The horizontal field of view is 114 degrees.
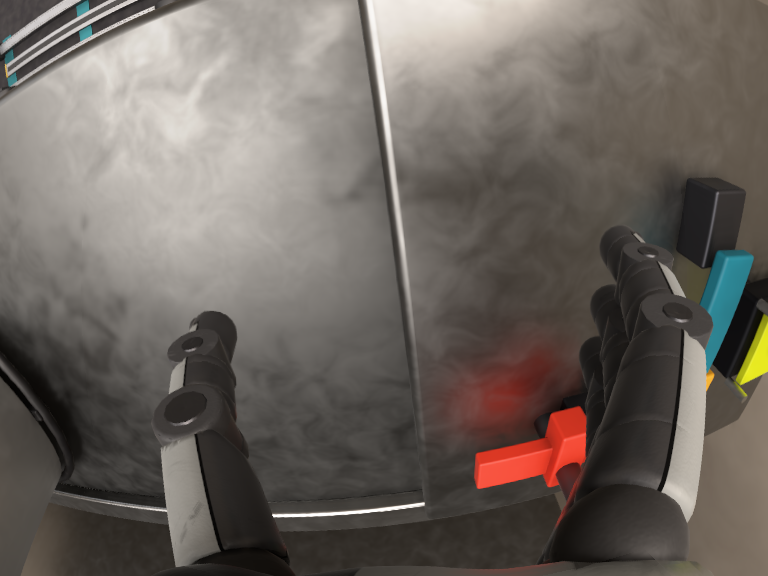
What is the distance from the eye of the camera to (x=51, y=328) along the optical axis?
1.491ft

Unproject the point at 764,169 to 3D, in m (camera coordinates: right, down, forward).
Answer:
(0.530, -0.165, 0.331)

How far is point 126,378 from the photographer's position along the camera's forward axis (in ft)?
1.661

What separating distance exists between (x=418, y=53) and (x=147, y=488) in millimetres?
933

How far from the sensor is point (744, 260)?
30.1cm

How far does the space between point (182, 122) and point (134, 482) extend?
0.764 m

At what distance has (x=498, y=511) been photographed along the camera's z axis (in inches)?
48.85

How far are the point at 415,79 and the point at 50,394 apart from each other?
0.801m

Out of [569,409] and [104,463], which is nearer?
[569,409]

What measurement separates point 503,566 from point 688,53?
1.438 m

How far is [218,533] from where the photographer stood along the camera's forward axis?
0.056 metres

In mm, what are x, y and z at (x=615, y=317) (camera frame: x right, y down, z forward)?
(72, 9, 105)

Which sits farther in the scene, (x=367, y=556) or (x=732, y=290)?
(x=367, y=556)

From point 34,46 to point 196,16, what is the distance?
1.358 meters

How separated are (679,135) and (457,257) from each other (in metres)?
0.296

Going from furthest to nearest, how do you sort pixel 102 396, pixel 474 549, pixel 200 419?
pixel 474 549 > pixel 102 396 > pixel 200 419

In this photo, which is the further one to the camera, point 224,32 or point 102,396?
point 102,396

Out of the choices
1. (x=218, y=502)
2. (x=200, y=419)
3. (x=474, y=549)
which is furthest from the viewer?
(x=474, y=549)

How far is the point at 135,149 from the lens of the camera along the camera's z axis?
0.350m

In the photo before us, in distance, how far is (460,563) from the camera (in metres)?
1.083

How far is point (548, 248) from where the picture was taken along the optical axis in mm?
375

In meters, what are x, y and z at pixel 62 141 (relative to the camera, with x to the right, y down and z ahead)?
(-0.391, -0.178, 0.330)

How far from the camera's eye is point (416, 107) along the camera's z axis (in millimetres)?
303
